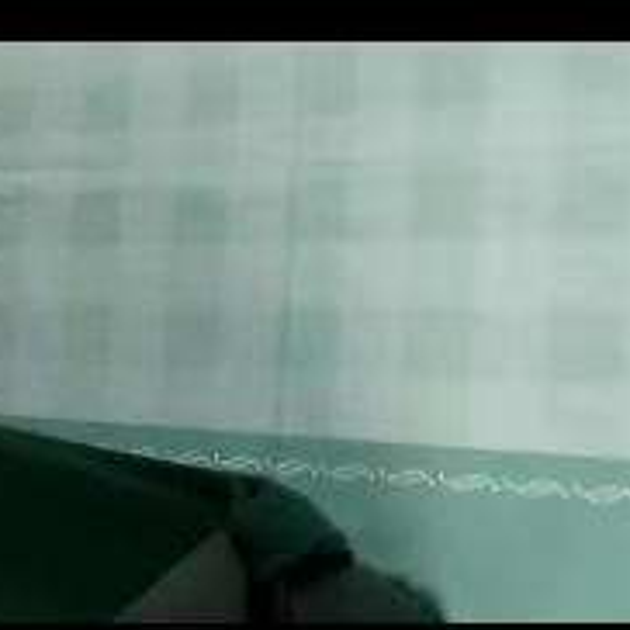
[request] What depth does the camera see the spot at [569, 455] at? (Unit: inches) Return JSON.
[reply] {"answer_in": 17.2}
[request] I need to know which is nearer the camera, the spot at [219, 565] or the spot at [133, 451]. Return JSON.
[reply] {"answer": "spot at [219, 565]"}
[request] distance from camera to the spot at [77, 185]? (Unit: inches) Return JSON.
[reply] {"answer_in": 21.4}
